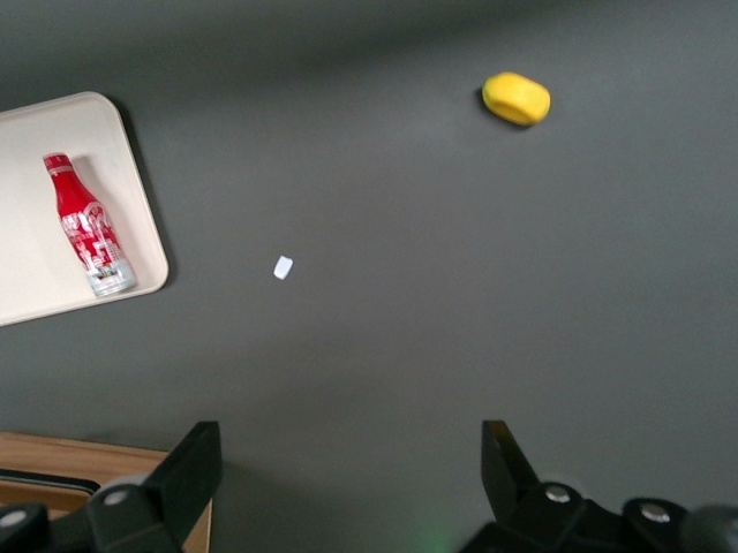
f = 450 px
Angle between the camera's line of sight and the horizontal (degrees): 79
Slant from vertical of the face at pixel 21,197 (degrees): 89
